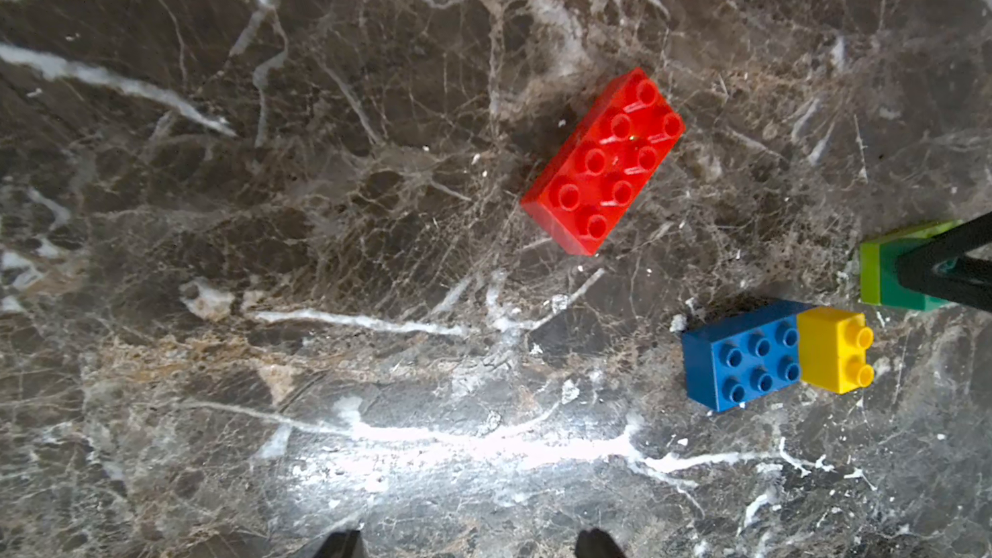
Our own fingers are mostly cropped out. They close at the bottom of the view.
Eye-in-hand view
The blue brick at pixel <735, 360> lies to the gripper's right.
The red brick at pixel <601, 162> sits 0.134 meters from the gripper's fingertips.
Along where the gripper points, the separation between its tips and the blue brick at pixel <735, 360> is 0.106 meters.
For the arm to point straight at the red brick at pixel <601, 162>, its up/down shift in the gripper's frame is 0.054 meters up.
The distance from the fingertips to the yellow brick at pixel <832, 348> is 0.193 meters.
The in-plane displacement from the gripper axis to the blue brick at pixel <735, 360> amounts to 0.120 meters to the right and 0.027 meters down.
